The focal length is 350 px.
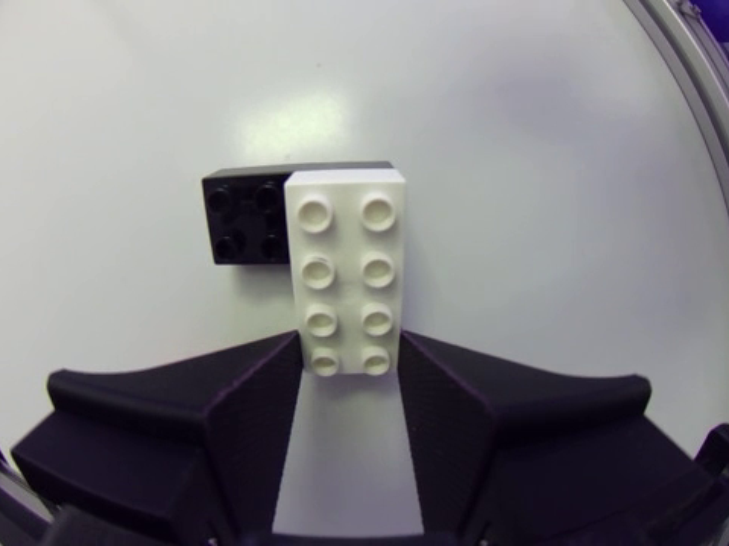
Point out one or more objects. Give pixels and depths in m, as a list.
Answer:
- long white plastic duplo brick (350, 273): 0.094 m

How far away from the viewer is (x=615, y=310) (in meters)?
0.136

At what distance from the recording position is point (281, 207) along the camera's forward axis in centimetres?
10.3

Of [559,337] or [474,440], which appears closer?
[474,440]

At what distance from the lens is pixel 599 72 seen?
147mm

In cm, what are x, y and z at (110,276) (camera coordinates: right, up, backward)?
(-11.8, -0.4, -13.0)

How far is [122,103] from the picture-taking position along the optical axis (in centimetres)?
13.7

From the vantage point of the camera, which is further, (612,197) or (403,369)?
(612,197)

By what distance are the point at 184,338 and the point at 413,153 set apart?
124 millimetres

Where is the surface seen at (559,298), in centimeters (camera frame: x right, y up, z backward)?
(8.6, -1.2, -13.6)

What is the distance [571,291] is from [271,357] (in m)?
0.130

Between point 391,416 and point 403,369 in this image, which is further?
point 391,416

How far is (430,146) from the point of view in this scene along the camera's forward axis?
139 millimetres

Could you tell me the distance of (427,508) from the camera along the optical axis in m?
0.073

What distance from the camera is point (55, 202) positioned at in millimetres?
131

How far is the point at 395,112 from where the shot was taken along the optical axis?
0.458 ft

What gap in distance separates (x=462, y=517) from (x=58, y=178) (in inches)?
9.06

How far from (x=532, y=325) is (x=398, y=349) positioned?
2.65 inches
